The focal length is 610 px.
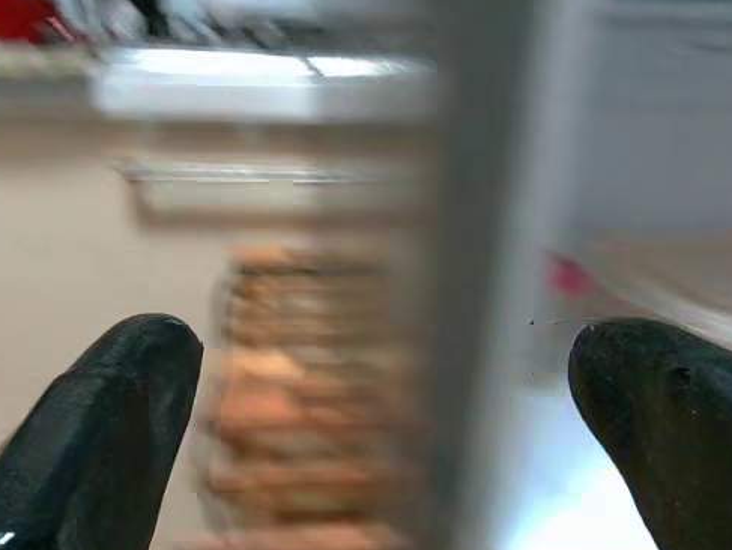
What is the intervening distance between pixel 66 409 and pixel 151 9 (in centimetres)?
95.5

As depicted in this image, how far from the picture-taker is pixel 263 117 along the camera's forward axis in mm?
532

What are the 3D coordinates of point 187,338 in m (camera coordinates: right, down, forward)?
(-0.029, 0.010, 0.096)

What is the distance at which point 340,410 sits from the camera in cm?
35.6

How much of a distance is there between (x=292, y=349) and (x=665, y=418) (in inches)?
14.42

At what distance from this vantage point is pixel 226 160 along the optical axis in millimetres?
550

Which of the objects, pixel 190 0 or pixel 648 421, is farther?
pixel 190 0

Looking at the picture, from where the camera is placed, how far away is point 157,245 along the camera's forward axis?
574mm

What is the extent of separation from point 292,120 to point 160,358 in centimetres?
47.7

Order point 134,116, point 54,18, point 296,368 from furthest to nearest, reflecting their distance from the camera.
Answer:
point 54,18
point 134,116
point 296,368

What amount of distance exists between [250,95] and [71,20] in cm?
54.2

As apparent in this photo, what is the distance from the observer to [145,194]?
1.815 ft

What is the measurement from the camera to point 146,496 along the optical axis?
7.7 centimetres

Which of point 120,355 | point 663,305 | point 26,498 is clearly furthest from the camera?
point 663,305

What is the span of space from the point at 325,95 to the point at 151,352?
0.48 metres

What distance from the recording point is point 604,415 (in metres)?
0.09

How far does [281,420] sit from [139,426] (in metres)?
0.28

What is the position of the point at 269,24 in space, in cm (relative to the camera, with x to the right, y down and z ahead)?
(-13.1, -33.5, 80.8)

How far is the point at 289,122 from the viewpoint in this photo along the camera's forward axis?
540mm

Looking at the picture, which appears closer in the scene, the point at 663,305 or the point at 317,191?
the point at 663,305

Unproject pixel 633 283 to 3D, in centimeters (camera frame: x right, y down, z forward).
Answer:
(12.7, 0.4, 29.2)

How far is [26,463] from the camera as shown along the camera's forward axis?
58 mm

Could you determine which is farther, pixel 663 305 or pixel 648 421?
pixel 663 305
